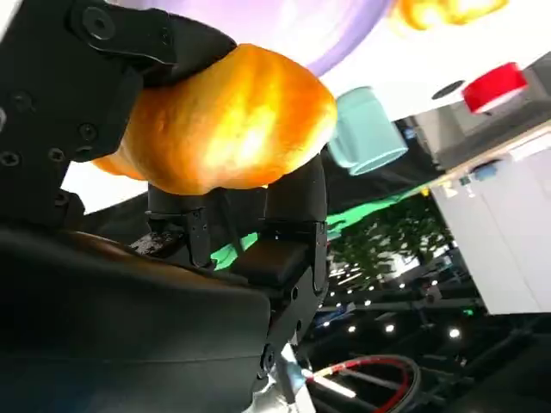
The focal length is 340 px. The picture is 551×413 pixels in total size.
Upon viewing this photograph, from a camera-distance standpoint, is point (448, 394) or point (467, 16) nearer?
point (467, 16)

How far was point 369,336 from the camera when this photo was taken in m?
5.340

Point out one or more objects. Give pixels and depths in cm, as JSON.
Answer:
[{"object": "plate", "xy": [301, 26], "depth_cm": 26.3}]

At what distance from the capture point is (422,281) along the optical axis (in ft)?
15.790

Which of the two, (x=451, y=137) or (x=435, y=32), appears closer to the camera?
(x=435, y=32)

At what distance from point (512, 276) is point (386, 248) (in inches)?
79.91

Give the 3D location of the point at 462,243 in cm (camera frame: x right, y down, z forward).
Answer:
(128.6, 22.9, 230.6)

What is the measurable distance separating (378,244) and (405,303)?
142.1cm

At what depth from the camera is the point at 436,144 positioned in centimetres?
201.5

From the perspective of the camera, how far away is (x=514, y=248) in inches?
80.54

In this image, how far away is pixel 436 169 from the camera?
1.076 metres

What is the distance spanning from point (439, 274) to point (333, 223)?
4.209 m

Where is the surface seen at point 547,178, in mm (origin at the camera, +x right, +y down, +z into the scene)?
(1463, -169, 1800)

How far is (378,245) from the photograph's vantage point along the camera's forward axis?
418.3 cm

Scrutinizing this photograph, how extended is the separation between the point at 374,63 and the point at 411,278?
197.53 inches

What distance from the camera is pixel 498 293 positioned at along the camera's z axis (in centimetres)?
220.9

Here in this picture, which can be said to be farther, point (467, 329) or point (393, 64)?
point (467, 329)

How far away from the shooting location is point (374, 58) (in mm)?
369
